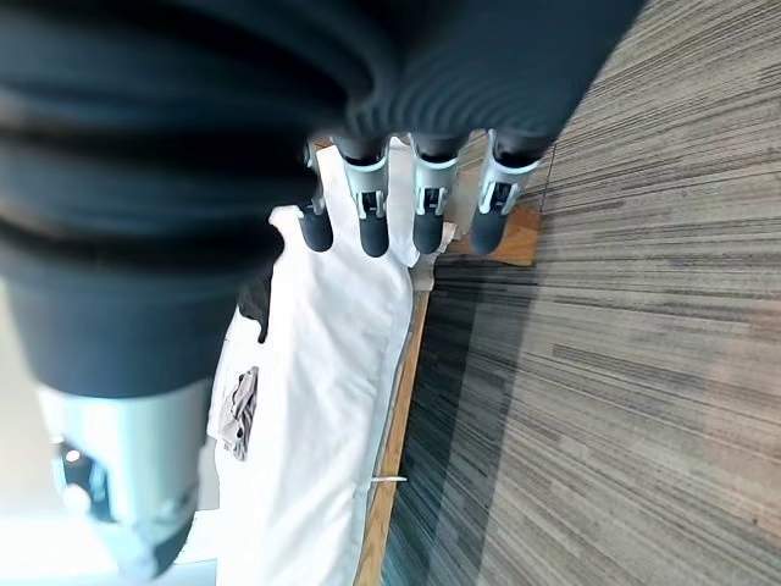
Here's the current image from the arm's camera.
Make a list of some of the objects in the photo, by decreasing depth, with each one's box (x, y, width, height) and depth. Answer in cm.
1. gray crumpled cloth: [218, 366, 41, 95], 92.7 cm
2. white cloth: [210, 140, 207, 446], 80.9 cm

